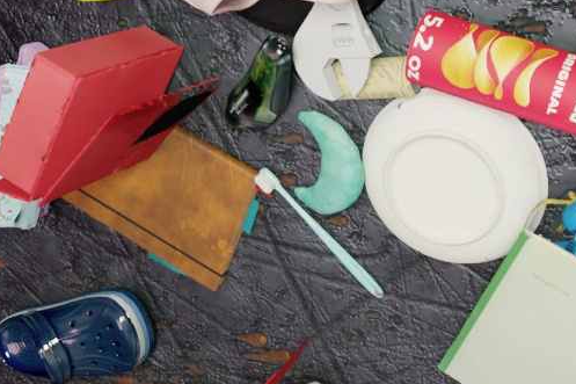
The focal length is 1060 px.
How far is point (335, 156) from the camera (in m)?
1.040
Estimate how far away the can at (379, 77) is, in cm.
99.8
